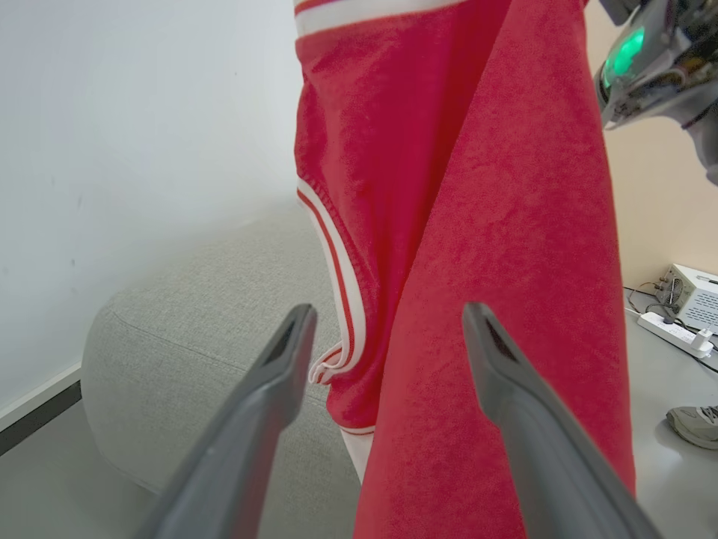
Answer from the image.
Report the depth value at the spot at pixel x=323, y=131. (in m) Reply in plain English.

From the lens, the spot at pixel x=323, y=131 is about 0.197 m away.

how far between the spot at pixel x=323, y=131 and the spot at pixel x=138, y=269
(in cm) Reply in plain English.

The 3D distance between the spot at pixel x=323, y=131 and the spot at pixel x=138, y=269 comes to 66.9 cm.

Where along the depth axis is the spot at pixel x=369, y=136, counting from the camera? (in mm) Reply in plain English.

The spot at pixel x=369, y=136 sits 184 mm from the camera.

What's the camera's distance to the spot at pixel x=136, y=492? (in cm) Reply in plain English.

Seen from the camera, the spot at pixel x=136, y=492 lies at a depth of 54.3 cm.

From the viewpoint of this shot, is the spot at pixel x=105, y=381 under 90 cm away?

Yes.

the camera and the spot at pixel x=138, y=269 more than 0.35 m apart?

Yes.

